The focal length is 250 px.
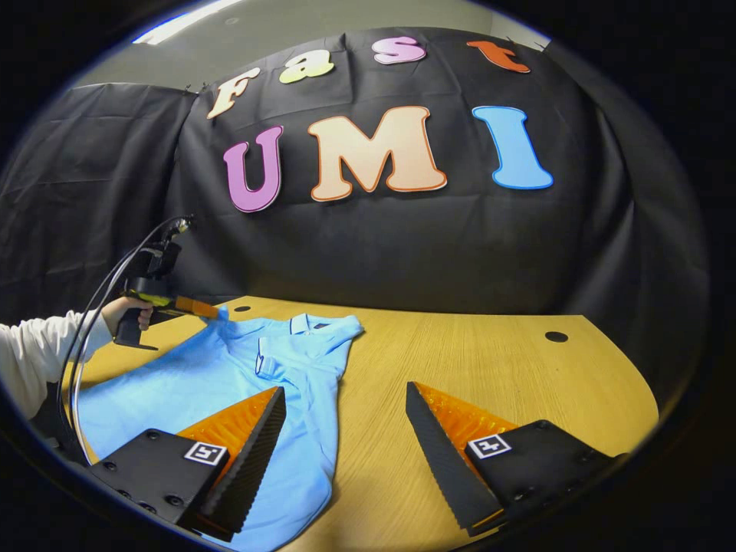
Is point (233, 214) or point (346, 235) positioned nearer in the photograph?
point (346, 235)

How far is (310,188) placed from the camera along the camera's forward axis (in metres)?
0.67

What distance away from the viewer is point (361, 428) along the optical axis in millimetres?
237

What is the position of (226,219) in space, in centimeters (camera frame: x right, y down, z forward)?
(-51.9, -24.4, 78.1)

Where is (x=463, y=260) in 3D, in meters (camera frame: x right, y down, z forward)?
(0.245, -0.046, 0.595)

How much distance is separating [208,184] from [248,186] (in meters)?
0.25

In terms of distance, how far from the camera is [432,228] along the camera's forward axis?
59.9 centimetres

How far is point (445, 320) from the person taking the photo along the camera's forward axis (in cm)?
57.7

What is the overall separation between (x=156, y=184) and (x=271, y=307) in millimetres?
895

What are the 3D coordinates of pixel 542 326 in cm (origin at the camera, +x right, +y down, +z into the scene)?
(42.6, 13.2, 47.0)

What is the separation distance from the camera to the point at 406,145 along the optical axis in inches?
22.29

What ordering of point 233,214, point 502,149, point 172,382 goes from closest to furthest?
point 172,382 < point 502,149 < point 233,214

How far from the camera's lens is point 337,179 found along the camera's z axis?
0.64m

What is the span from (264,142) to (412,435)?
0.93m

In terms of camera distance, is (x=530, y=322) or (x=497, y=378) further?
(x=530, y=322)

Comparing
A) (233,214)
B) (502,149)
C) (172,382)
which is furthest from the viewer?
(233,214)

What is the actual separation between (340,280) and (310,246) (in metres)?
0.15

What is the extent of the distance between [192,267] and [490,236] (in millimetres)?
1095

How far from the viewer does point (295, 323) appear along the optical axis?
57.2cm

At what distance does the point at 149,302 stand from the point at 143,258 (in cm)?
73.2

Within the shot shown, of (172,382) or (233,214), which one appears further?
(233,214)

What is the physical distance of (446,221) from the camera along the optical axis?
583mm

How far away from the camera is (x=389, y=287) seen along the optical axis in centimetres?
67.7
